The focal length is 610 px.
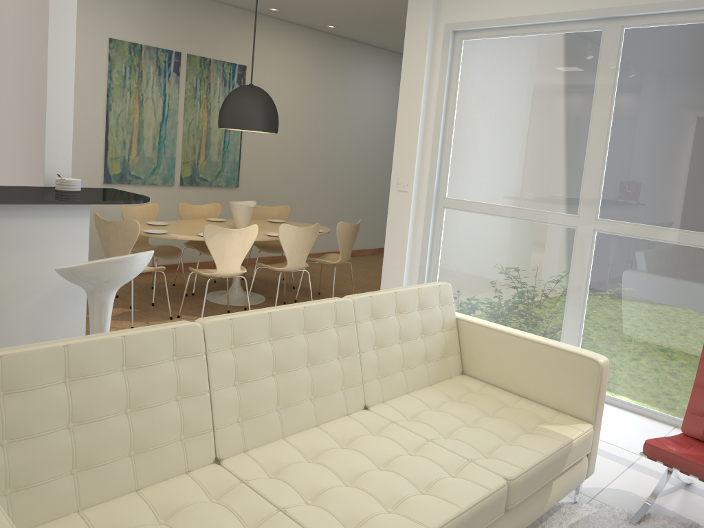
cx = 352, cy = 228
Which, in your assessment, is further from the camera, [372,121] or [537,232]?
[372,121]

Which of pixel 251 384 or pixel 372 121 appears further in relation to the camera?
pixel 372 121

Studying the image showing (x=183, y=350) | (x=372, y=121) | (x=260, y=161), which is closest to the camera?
(x=183, y=350)

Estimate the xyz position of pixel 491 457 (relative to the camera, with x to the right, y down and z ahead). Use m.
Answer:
(0.56, 0.92, 2.43)

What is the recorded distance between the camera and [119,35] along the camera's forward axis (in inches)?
250

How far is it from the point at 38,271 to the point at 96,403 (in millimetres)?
1505

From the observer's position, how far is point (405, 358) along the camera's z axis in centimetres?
297

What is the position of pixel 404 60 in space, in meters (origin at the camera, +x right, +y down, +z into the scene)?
(0.45, -1.45, 5.24)

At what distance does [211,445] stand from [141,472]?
0.86 ft

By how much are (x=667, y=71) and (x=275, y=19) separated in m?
5.10

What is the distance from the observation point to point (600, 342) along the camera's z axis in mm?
4300

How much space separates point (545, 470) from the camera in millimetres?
2436

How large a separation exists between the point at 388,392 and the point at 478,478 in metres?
0.69

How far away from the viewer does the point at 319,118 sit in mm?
8523

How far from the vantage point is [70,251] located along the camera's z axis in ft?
10.5

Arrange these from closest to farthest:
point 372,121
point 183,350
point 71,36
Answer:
point 183,350 → point 71,36 → point 372,121

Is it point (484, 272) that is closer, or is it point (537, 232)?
point (537, 232)

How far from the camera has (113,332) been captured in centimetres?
201

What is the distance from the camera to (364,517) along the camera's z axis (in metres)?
1.93

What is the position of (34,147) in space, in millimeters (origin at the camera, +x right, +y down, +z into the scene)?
(-1955, -497, 3750)

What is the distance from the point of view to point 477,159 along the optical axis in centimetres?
495

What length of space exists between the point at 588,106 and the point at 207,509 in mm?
3667

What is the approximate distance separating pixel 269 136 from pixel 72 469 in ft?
21.0
